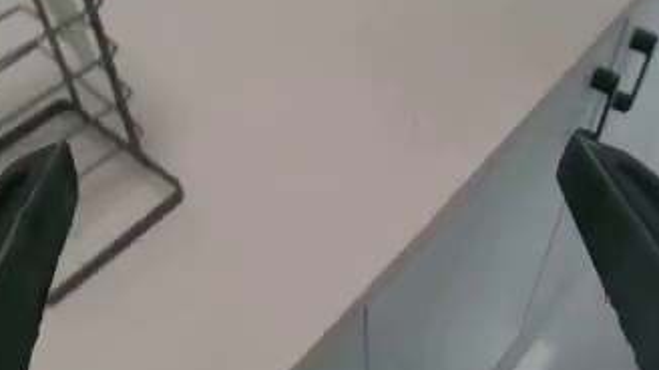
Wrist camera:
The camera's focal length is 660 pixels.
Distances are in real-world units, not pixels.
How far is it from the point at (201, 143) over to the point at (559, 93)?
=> about 285 millimetres
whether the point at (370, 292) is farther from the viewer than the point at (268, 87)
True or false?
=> false
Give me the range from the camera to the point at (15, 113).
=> about 509 millimetres
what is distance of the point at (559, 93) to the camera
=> about 541 millimetres
